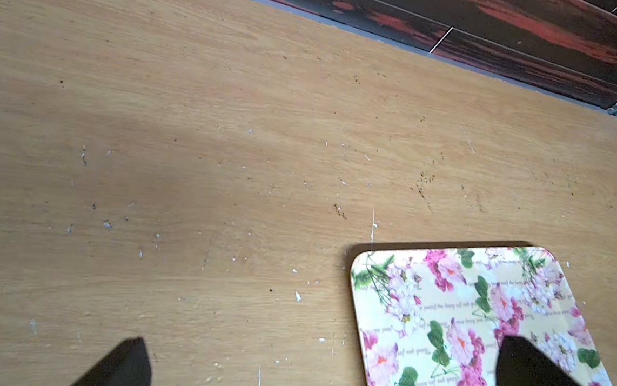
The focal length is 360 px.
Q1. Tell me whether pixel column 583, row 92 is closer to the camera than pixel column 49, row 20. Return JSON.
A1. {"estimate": false}

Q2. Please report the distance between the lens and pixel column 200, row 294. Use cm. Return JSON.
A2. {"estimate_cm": 29.6}

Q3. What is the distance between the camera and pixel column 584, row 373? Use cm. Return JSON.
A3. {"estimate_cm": 41.3}

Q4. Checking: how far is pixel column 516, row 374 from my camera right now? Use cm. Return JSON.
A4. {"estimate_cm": 8.7}

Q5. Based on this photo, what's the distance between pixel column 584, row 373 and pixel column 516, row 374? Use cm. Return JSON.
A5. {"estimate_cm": 43.8}

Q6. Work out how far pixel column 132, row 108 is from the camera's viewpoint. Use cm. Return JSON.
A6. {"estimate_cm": 33.3}

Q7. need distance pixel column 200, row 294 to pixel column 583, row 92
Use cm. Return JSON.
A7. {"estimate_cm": 79.9}

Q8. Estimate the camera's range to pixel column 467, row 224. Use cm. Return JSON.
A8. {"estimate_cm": 43.9}

